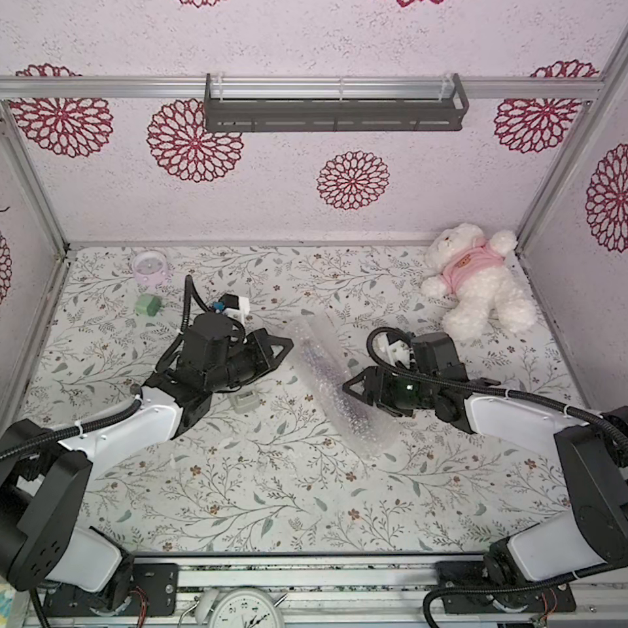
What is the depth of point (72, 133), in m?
1.034
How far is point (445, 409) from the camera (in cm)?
69.2
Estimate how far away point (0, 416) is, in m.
0.998
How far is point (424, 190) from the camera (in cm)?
116.7
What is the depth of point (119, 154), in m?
1.075
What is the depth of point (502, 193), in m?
1.164
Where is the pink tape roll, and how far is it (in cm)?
(152, 271), 115.1 cm
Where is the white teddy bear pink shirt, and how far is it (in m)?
(470, 269), 1.070 m
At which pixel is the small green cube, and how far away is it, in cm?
(144, 305), 109.4 cm
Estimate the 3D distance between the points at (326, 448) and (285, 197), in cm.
59.2
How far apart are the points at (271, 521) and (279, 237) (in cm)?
69.2
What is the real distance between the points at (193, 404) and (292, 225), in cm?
69.5
